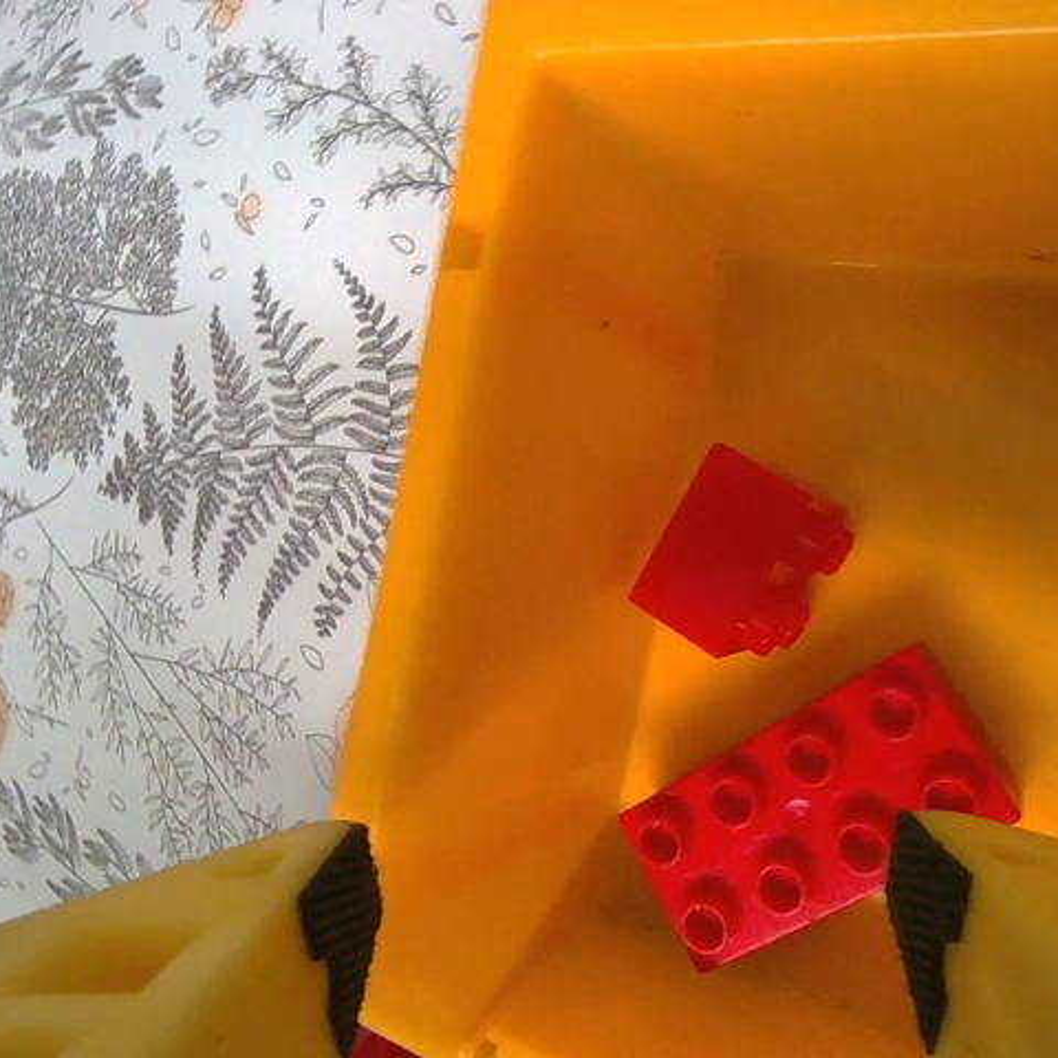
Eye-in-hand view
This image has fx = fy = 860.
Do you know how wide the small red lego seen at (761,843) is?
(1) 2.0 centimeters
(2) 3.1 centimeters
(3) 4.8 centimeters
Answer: (2)
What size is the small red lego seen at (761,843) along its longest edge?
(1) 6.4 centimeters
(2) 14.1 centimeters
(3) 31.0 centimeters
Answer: (1)
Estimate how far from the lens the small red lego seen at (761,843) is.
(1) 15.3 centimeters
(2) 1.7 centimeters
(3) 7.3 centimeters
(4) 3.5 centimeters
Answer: (1)
